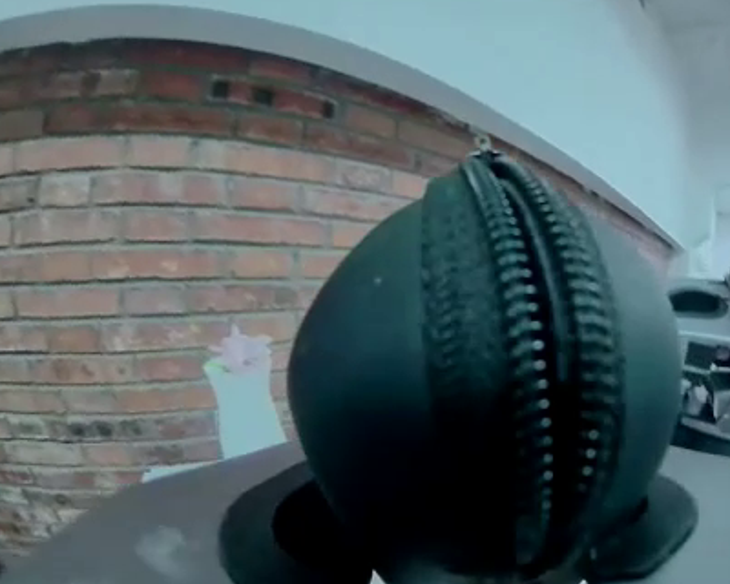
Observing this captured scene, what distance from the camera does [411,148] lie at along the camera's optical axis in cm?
55.9

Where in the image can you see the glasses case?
(488, 375)

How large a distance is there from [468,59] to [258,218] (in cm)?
48.2

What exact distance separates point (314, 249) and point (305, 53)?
0.34m

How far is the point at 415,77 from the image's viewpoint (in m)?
0.41

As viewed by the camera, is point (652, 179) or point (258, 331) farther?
point (652, 179)

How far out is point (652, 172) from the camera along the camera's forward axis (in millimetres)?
807

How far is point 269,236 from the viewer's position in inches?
19.77

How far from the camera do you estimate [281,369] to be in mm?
547

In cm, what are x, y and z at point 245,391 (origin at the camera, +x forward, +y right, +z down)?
(32.8, -14.6, 11.5)

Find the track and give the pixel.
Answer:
(519,302)

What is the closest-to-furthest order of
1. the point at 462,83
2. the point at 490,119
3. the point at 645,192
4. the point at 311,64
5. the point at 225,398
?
the point at 225,398 < the point at 462,83 < the point at 311,64 < the point at 490,119 < the point at 645,192

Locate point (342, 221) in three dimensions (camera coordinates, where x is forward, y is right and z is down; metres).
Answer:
(0.542, -0.047, -0.135)

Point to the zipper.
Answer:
(528, 375)

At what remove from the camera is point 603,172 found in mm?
633

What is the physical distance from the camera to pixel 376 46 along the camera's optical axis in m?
0.36

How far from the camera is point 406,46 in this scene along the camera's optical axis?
368mm

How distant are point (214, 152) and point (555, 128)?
743mm

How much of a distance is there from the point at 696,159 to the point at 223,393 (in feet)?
9.67

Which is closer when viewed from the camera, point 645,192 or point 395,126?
point 395,126
